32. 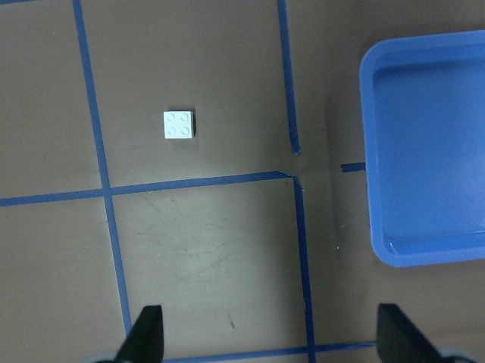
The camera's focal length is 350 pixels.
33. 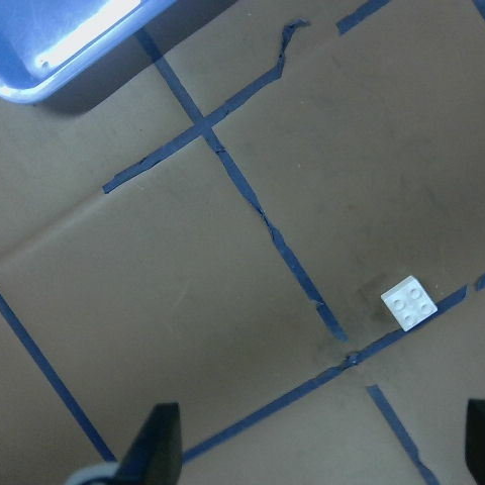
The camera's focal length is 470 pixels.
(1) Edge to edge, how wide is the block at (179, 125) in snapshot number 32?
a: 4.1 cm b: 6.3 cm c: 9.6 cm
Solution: a
